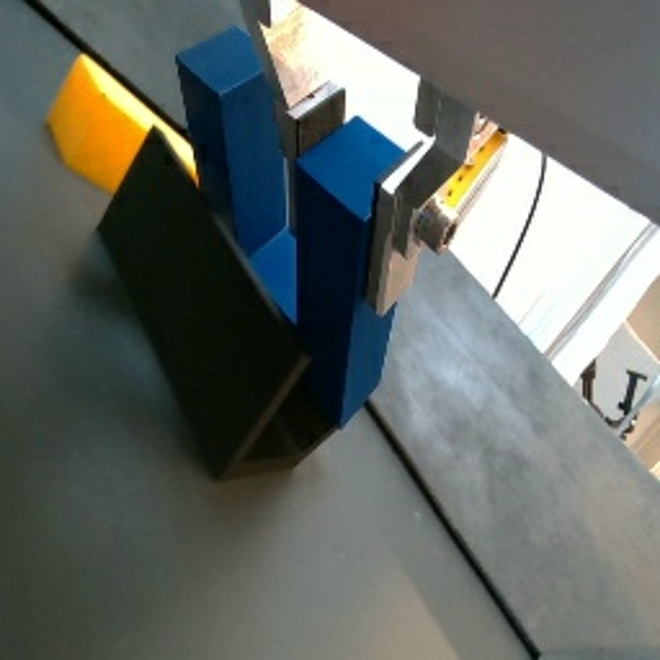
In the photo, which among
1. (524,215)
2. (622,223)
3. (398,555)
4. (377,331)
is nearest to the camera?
(377,331)

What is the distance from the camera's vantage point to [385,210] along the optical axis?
0.364 ft

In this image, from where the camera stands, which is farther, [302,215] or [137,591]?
[302,215]

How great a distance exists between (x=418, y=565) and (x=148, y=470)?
0.18 meters

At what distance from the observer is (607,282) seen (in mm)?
460

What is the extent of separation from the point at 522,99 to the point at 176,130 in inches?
20.07

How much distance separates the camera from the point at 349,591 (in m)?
0.17

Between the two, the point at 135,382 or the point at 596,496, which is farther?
the point at 596,496

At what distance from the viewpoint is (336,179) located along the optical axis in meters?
0.12

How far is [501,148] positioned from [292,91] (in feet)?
1.62

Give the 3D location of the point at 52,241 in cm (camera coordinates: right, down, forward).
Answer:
(-11.0, -2.8, 16.4)

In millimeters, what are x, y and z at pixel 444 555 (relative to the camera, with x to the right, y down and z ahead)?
(88, 120, 288)

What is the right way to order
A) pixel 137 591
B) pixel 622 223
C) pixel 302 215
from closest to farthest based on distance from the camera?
pixel 137 591 < pixel 302 215 < pixel 622 223

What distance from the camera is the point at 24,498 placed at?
9.3 centimetres

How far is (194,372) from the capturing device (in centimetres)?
15.9

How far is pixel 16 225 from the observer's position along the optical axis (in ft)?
0.50

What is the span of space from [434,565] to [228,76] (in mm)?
242

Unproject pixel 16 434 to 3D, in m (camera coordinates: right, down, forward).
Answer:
(-0.077, 0.019, 0.101)

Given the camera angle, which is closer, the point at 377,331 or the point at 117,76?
the point at 377,331

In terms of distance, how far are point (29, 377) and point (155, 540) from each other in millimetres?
50

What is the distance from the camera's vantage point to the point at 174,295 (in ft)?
0.55

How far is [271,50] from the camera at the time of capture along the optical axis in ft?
0.37

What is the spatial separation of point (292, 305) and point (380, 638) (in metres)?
0.11
